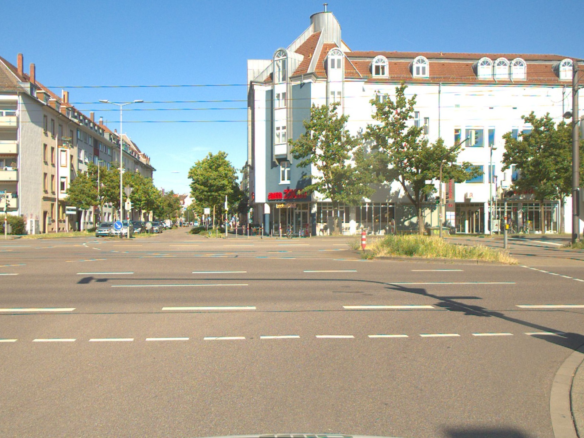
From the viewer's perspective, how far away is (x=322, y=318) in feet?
28.9

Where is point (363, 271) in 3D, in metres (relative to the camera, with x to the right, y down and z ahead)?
(1.93, 1.34, 15.95)

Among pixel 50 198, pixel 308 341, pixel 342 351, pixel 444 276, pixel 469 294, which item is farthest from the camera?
pixel 50 198

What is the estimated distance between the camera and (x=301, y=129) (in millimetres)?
53587

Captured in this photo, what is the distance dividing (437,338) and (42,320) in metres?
5.60

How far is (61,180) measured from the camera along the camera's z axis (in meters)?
73.1

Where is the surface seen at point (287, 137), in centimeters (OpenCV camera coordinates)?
(-45, -712, 5387)

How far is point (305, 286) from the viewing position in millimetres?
12652

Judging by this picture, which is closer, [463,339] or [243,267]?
[463,339]

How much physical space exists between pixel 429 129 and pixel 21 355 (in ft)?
175

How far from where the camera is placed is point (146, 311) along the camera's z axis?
9.47 metres

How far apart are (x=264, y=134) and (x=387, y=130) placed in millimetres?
12113

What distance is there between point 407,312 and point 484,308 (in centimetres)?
155

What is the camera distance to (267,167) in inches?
2206

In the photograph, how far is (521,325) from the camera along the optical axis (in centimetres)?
824

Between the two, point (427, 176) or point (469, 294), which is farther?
point (427, 176)

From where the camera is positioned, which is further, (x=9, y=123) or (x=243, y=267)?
(x=9, y=123)

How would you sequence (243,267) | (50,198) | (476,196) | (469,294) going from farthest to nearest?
1. (50,198)
2. (476,196)
3. (243,267)
4. (469,294)

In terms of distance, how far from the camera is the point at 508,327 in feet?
26.8

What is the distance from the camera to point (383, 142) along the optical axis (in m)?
51.9

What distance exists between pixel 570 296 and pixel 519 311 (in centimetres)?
211

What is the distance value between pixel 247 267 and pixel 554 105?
4973 cm

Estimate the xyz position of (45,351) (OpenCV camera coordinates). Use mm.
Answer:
(-2795, 1434, 6616)
